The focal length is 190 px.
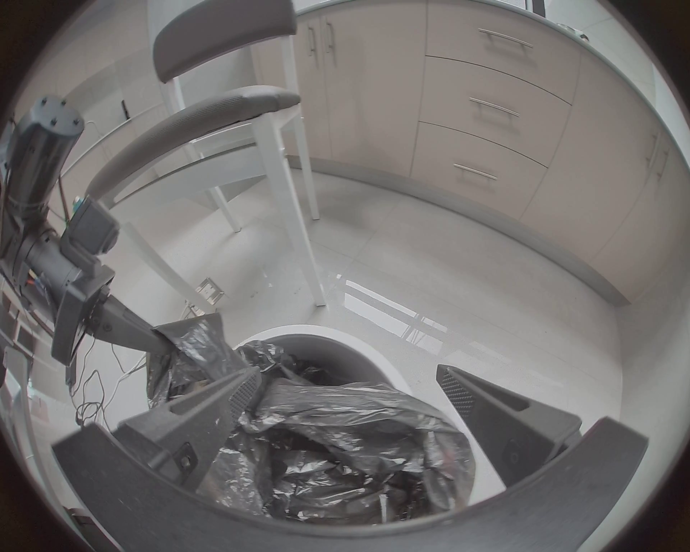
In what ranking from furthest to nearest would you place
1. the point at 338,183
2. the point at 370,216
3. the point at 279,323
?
the point at 338,183
the point at 370,216
the point at 279,323

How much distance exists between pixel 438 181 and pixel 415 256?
1.065ft

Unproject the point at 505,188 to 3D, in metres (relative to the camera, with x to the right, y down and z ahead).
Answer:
(0.544, -0.300, 0.472)

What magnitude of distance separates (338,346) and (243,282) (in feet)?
1.542

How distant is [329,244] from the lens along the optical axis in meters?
0.615

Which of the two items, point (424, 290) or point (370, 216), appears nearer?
point (424, 290)

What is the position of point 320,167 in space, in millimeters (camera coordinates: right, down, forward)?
(-136, -587, 903)

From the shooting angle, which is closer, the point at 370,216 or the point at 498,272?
the point at 498,272

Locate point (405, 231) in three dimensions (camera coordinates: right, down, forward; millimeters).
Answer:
(216, -164, 642)

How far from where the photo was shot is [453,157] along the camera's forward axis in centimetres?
51.2

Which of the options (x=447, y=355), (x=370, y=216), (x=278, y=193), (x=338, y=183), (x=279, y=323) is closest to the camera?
(x=278, y=193)

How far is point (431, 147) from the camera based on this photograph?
0.529 metres

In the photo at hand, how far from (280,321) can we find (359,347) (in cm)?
33.7

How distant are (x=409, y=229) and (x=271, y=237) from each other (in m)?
0.510

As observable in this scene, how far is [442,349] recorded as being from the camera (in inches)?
15.63

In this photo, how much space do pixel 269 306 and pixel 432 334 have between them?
43.4 cm

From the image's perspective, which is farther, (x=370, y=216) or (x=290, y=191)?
(x=370, y=216)

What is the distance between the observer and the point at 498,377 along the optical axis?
13.28 inches

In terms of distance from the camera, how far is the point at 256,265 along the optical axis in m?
0.575

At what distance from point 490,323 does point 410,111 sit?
2.311 feet

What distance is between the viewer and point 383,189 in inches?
32.30

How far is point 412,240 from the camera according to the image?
2.012 feet

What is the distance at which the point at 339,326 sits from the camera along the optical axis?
0.448 metres
